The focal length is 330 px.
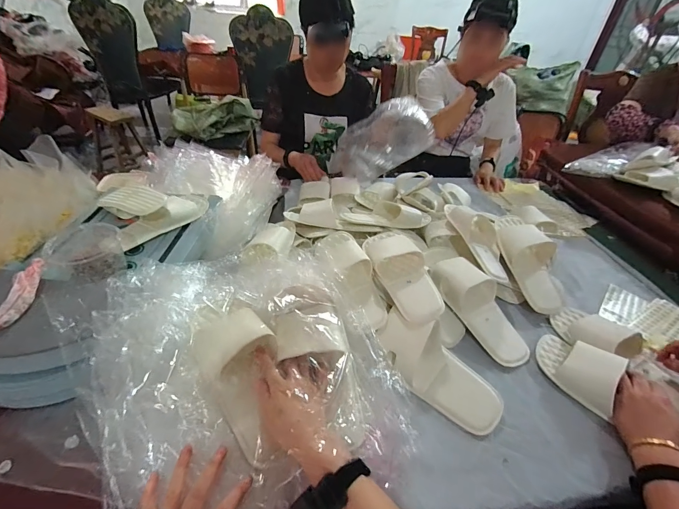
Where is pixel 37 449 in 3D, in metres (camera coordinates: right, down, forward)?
(-0.406, 0.263, 0.440)

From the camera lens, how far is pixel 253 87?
7.203 ft

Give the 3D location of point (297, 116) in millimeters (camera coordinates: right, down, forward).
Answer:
(-141, -468, 1107)

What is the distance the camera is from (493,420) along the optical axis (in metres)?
0.494

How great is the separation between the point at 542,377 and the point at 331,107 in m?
0.983

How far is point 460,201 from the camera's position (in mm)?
874

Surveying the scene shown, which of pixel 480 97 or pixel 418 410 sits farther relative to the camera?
pixel 480 97

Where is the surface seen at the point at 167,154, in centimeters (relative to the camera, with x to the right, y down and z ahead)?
(-46.9, -27.2, 88.9)

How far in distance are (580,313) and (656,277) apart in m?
0.324

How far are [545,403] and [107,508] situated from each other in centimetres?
62.4

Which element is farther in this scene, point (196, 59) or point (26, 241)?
point (196, 59)

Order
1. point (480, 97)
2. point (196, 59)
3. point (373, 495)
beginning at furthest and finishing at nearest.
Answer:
point (196, 59)
point (480, 97)
point (373, 495)

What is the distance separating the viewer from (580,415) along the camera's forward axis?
1.678 feet

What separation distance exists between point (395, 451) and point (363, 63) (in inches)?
106.49

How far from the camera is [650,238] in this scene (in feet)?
2.658

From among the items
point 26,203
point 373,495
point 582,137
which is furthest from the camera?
point 582,137

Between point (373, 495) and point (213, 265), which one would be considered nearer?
point (373, 495)

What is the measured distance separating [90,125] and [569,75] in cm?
306.7

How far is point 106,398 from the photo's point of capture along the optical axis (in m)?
0.399

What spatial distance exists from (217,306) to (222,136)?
1.527 meters

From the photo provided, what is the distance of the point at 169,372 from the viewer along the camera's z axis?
47.1 cm

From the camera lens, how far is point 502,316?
0.633 m

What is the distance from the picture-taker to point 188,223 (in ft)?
2.392
